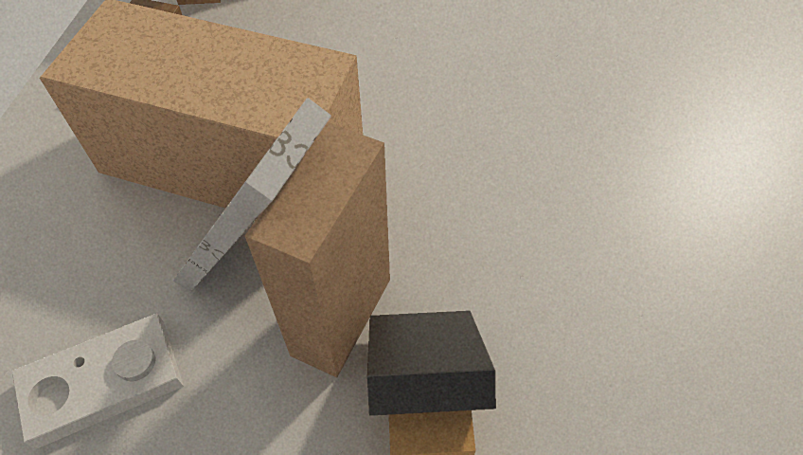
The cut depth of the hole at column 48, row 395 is 1.0 cm.
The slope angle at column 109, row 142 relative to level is 90°.
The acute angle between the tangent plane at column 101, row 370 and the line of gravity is 90°.
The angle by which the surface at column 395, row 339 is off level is 46°.
